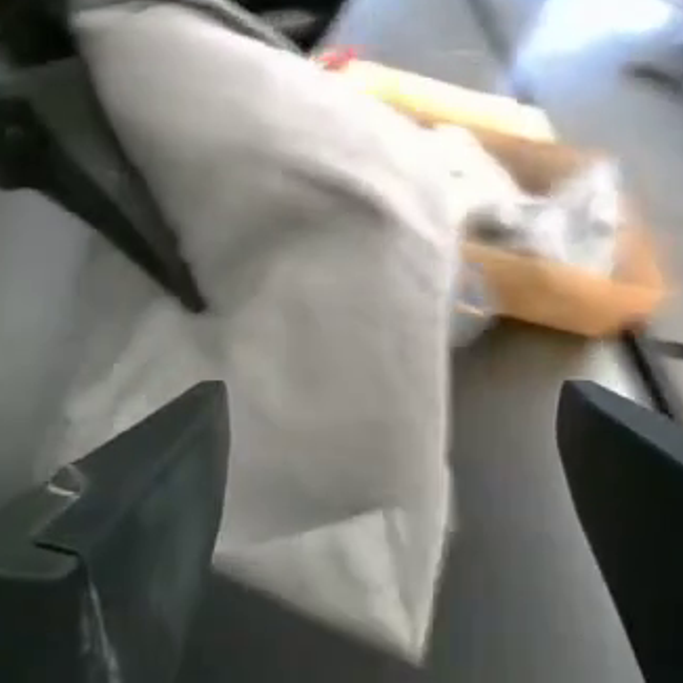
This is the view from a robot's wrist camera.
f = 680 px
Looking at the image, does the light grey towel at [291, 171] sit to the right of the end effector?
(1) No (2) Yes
(1) No
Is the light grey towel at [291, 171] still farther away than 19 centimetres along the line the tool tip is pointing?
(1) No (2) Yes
(1) No
